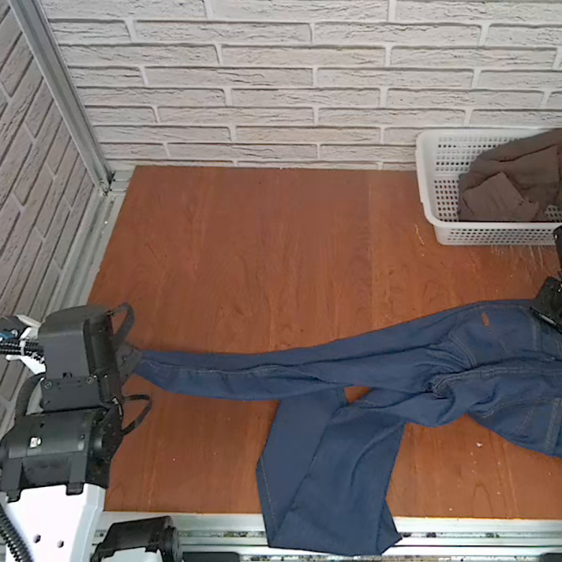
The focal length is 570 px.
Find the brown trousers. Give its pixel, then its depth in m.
(556, 174), 1.132 m
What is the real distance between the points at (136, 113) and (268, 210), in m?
0.33
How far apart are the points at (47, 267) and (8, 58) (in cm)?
37.0
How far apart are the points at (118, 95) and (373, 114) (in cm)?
50.5
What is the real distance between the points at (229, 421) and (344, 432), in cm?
18.3
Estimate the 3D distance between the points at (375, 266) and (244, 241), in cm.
26.3
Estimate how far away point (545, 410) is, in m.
0.86
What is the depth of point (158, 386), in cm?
76.1
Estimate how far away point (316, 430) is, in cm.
88.1
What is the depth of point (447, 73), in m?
1.09
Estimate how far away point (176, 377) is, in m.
0.78
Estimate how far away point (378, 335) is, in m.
1.00
